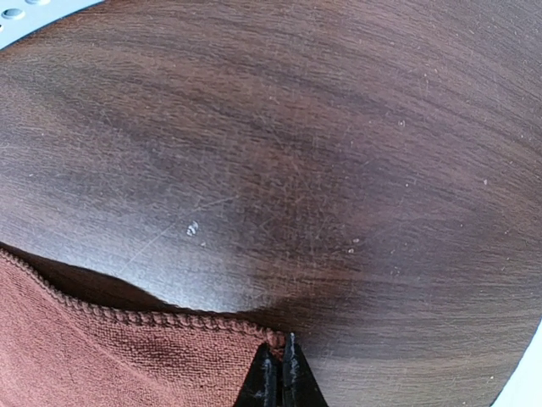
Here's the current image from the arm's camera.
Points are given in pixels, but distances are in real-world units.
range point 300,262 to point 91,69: 10.2 centimeters.
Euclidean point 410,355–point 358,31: 11.9 centimeters.
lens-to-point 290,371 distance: 7.3 centimeters.
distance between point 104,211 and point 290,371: 8.2 centimeters.
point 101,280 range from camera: 9.5 centimeters.
